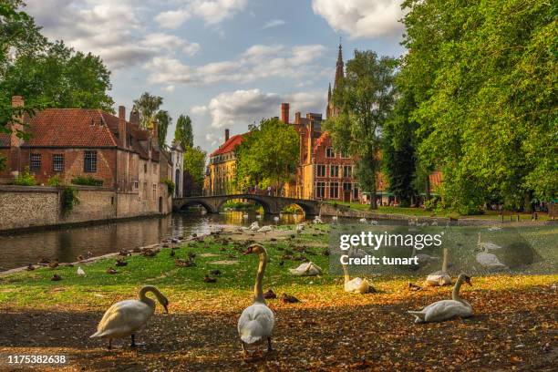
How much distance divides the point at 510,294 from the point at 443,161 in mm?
17647

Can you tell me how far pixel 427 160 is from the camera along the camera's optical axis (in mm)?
30141

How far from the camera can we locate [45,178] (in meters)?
58.2

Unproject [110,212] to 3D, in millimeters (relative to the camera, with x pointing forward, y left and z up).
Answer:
(56781, 18333, -2931)

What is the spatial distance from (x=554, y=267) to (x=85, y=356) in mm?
14167

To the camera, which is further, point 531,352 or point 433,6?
point 433,6

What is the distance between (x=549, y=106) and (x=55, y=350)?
16.5 metres

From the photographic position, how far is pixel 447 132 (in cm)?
2344

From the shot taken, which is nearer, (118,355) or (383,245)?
(118,355)

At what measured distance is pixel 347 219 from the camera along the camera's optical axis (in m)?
62.8

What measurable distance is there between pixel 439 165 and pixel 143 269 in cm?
2017

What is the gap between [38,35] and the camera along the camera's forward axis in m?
63.9

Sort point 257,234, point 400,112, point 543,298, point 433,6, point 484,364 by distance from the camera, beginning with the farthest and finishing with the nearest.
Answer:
point 400,112
point 257,234
point 433,6
point 543,298
point 484,364

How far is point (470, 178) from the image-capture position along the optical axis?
2356 cm

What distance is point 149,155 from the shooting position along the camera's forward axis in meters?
69.9

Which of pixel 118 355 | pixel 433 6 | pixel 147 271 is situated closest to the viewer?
pixel 118 355

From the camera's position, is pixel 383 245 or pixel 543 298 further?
pixel 383 245

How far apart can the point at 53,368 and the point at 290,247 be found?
17.7 meters

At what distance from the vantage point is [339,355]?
777cm

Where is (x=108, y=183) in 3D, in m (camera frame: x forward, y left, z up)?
(58.47, 19.19, 0.26)

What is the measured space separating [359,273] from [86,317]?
886 cm

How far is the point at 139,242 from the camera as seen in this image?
36.0m

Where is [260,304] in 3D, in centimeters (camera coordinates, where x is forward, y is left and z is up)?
(802, 29, -183)
